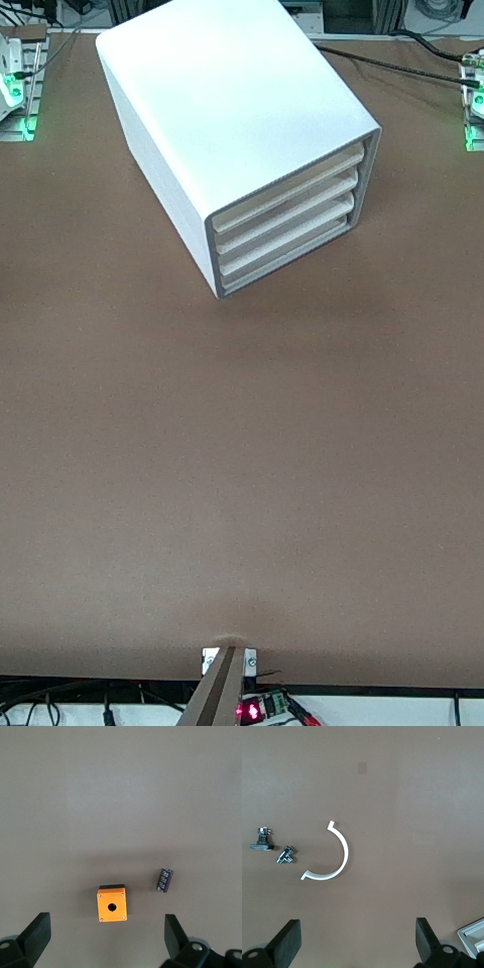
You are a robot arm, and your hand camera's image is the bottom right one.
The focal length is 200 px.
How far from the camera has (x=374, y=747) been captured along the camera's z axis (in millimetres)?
518

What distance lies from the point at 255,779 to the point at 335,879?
14.07 inches

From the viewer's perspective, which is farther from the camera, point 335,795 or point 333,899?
point 333,899

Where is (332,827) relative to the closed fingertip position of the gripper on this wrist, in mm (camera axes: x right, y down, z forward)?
(-82, -119, 392)

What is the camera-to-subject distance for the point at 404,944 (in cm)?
61.6

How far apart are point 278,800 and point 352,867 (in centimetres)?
28.3

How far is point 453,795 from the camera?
20.79 inches

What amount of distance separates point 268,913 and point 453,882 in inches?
22.92

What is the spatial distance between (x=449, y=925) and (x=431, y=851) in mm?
247

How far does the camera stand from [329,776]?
21.20 inches

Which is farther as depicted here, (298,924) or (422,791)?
(422,791)

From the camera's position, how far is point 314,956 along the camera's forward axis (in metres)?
0.64

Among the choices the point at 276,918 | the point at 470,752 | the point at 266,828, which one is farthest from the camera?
the point at 276,918

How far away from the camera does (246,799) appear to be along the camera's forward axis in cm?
56.3

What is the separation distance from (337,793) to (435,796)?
0.27 metres

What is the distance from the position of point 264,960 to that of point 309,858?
0.50 meters

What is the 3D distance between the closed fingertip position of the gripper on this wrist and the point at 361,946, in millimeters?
528

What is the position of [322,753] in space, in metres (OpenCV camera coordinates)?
(-0.107, -0.250, 0.529)

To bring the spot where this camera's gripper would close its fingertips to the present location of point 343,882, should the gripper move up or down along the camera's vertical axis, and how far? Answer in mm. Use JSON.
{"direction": "down", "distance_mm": 41}

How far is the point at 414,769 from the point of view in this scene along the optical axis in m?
0.52

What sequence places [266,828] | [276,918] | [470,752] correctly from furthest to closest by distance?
[276,918] → [266,828] → [470,752]

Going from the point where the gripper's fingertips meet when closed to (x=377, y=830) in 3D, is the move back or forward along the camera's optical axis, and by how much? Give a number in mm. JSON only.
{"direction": "forward", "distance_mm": 394}

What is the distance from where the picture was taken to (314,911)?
613mm

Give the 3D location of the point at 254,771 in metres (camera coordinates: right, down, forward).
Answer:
(-0.298, -0.209, 0.548)

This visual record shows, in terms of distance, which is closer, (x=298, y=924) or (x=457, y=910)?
(x=298, y=924)

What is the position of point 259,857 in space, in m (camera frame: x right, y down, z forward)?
(-0.306, 0.031, 0.591)

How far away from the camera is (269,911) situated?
621 millimetres
